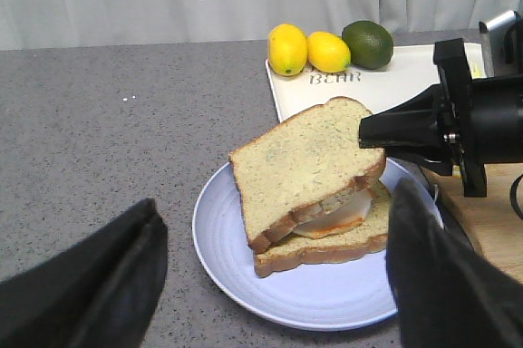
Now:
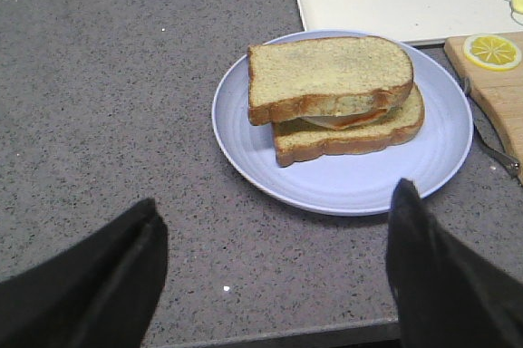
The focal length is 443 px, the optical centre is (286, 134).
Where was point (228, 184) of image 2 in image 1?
[206, 297]
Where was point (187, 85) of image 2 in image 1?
[169, 192]
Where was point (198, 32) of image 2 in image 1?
[182, 139]
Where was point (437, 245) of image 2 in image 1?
on the gripper
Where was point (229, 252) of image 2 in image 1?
out of view
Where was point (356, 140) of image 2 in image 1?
[334, 248]
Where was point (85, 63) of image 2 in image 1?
[70, 172]
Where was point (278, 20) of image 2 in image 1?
[259, 128]
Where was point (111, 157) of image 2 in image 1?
hidden
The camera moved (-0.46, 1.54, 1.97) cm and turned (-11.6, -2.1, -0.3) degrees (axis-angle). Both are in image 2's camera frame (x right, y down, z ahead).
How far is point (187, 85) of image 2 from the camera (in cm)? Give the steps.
In image 1: (169, 192)
Lens distortion: small
Without the rotation = (169, 192) rotated by (11.6, 2.1, 0.3) degrees = (187, 101)
Parallax in y = 101 − 85 = 16 px
Pixels from centre = 101 − 134 = -33 px
Depth = (focal length × move down − pixels from centre × move ahead) ÷ parallax = (443 × 1.54 − (-33) × 1.97) ÷ 16 = (682.22 − (-65.01)) ÷ 16 = 747.23 ÷ 16 = 46.7 cm
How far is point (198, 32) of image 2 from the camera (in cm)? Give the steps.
In image 1: (182, 139)
Lens distortion: small
Without the rotation = (182, 139) rotated by (11.6, 2.1, 0.3) degrees = (197, 48)
Parallax in y = 48 − 32 = 16 px
Pixels from centre = 48 − 134 = -86 px
Depth = (focal length × move down − pixels from centre × move ahead) ÷ parallax = (443 × 1.54 − (-86) × 1.97) ÷ 16 = (682.22 − (-169.42)) ÷ 16 = 851.64 ÷ 16 = 53.2 cm
